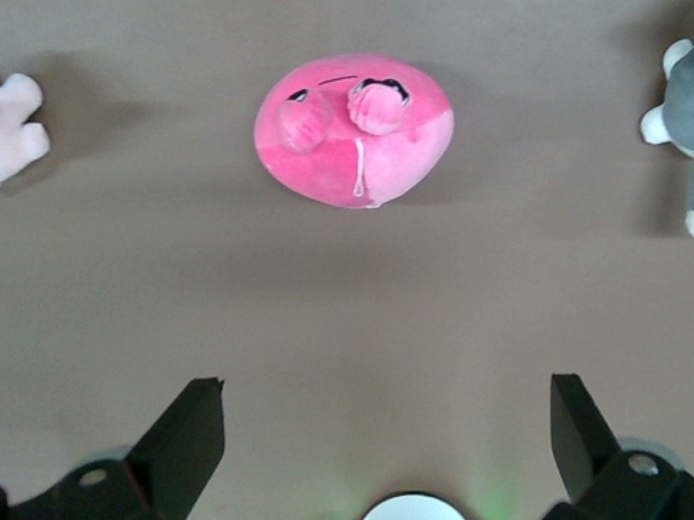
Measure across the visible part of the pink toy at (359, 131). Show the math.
Real size ~ 17.3 cm
Endpoints: (264, 99), (439, 158)
Size in the image = sqrt((439 - 264)**2 + (158 - 99)**2) = 185 px
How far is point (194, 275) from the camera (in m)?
0.657
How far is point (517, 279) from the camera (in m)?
0.645
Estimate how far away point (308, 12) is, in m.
0.599
